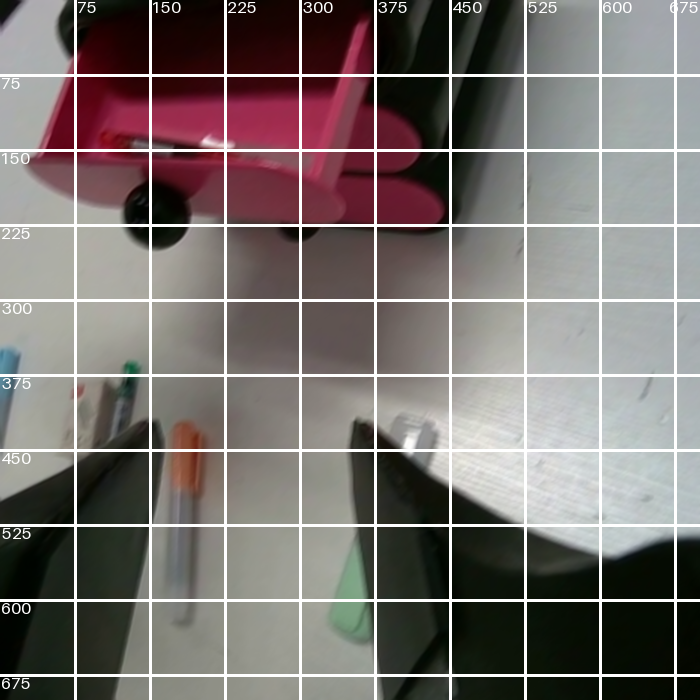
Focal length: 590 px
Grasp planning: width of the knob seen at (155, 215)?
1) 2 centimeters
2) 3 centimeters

2

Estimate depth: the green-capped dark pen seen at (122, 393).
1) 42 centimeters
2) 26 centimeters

1

